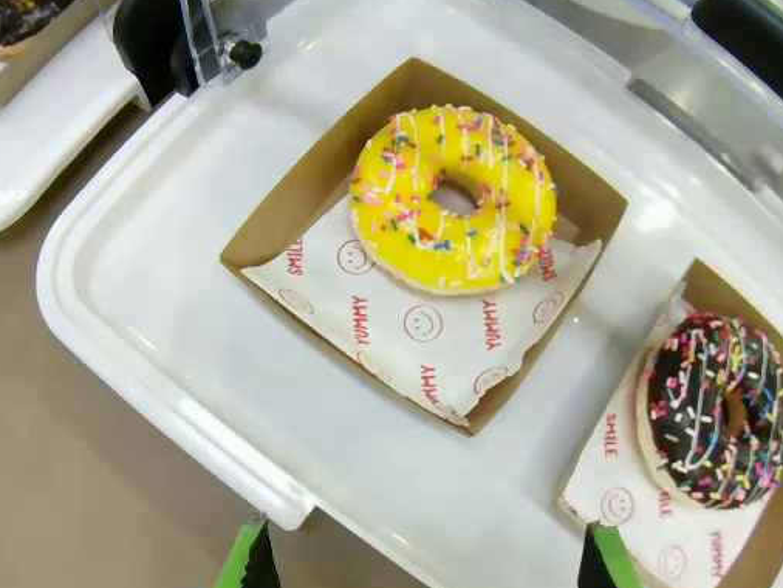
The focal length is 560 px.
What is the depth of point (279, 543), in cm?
23.8
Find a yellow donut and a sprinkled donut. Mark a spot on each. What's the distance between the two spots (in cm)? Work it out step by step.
Yellow donut: pixel (443, 251), depth ≈ 23.0 cm
Sprinkled donut: pixel (714, 393), depth ≈ 22.4 cm
Offset in the image plane ≈ 13.6 cm
Depth offset = 23.0 - 22.4 = 0.6 cm
Distance = √(offset in the image plane² + depth offset²) = √(13.6² + 0.6²) = 13.6 cm
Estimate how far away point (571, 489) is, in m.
0.243
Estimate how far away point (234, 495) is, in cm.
23.9
